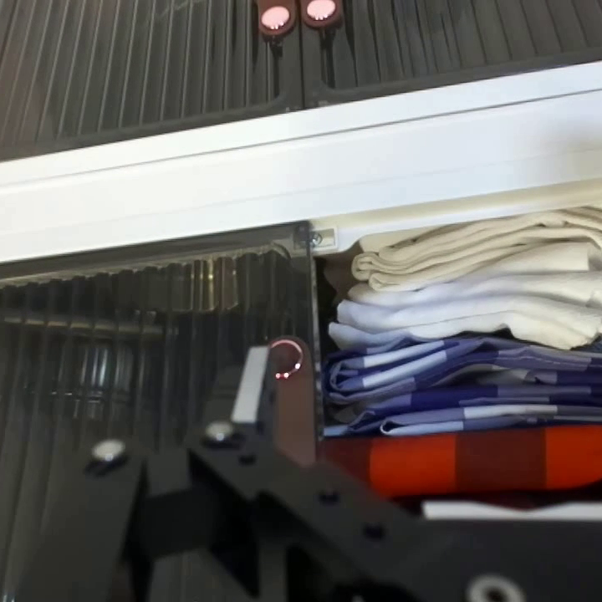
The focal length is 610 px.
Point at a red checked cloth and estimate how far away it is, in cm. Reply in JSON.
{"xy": [501, 461], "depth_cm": 29.8}
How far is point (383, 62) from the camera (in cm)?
31.2
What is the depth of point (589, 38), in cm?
28.7
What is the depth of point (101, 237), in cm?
29.3
